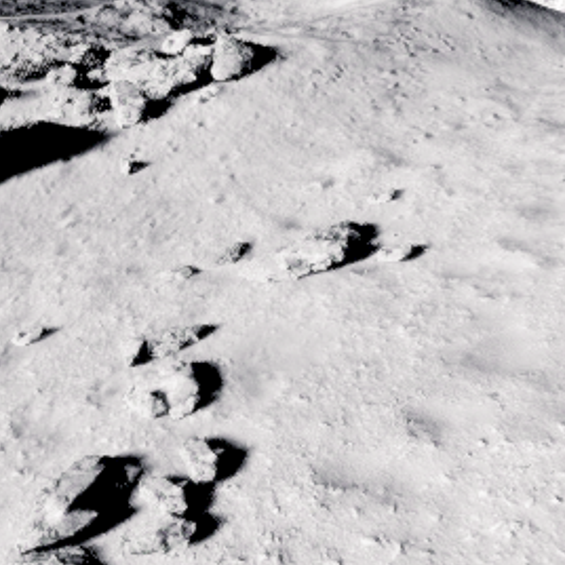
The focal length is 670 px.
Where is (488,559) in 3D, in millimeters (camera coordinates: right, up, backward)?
(1609, -2162, -5043)

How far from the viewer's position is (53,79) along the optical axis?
21057 millimetres

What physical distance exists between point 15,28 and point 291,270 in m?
20.9

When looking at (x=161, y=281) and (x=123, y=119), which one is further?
(x=123, y=119)

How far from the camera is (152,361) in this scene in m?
9.03

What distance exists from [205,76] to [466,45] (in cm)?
740

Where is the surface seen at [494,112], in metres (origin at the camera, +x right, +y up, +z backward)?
(4.49, 3.43, -15.97)

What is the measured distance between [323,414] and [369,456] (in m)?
0.92

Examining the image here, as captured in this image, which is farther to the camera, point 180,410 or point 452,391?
point 180,410

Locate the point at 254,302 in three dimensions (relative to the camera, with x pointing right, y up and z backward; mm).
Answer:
(-435, -348, -10045)

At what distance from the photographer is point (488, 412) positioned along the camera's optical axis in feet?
21.8

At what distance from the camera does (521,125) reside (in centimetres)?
1496

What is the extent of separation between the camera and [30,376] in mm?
9357

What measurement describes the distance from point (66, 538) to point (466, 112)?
43.5ft

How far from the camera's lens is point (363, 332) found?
8.64 metres

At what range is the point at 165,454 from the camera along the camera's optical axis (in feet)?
23.3

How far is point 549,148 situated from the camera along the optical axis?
43.2 ft

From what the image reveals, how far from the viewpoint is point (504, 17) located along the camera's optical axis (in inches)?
895

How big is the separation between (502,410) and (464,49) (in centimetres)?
1646

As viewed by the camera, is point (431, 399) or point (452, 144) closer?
point (431, 399)

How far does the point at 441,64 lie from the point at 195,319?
12.7 meters

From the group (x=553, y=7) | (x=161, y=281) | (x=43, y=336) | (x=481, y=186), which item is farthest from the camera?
(x=553, y=7)

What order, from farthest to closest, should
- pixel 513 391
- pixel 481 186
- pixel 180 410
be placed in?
pixel 481 186 > pixel 180 410 > pixel 513 391
